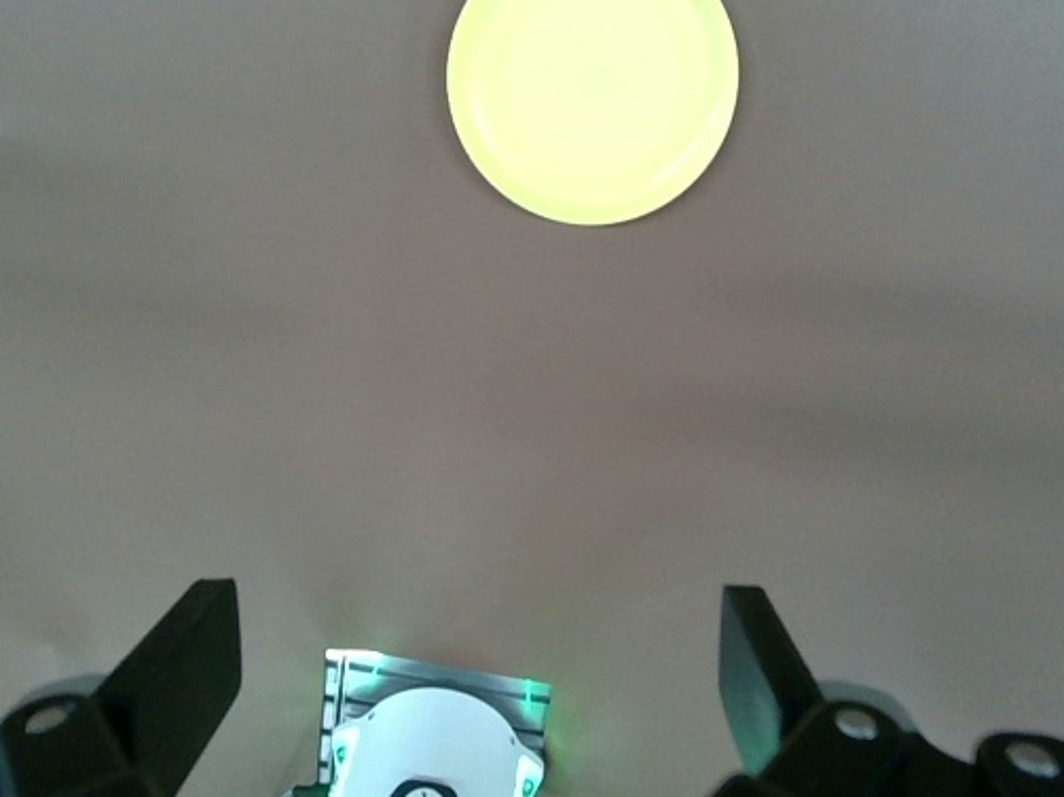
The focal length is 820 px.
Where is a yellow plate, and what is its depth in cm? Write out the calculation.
Location: (591, 56)
Edges: (447, 75), (737, 75)
Size in the image = 737 - 447 = 290 px
Actual size ≈ 18.6 cm
Depth = focal length * actual size / size in the image = 820 * 18.6 / 290 = 52.6 cm
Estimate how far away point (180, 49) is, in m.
0.544
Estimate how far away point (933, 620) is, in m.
0.651
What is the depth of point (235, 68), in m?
0.546
